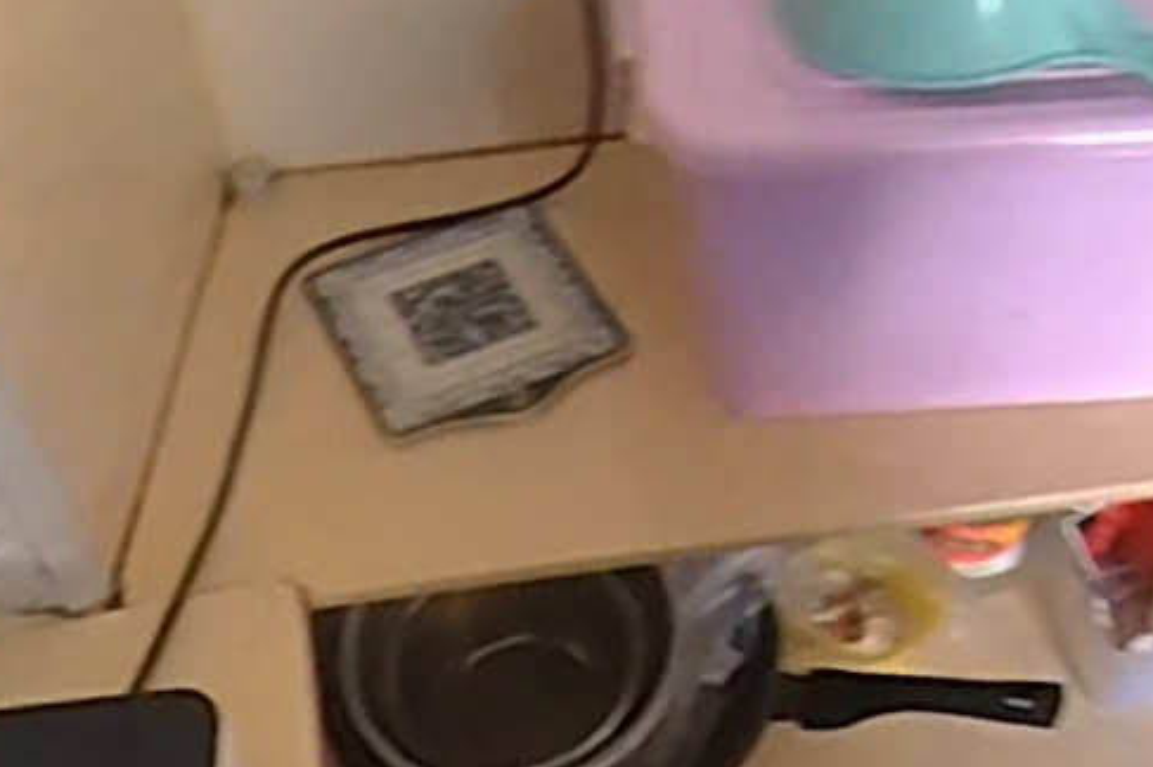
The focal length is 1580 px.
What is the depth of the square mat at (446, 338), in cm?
90.6
